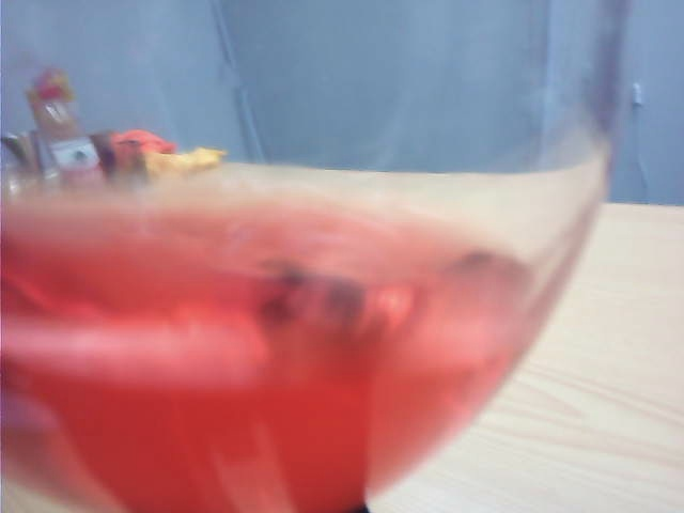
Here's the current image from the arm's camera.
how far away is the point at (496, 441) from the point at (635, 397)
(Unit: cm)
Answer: 10.6 cm
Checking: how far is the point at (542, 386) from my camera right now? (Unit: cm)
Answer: 35.8 cm
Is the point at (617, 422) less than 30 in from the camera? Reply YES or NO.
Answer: YES
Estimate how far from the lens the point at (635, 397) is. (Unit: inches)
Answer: 13.2 in
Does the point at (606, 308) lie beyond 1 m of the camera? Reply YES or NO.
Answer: NO
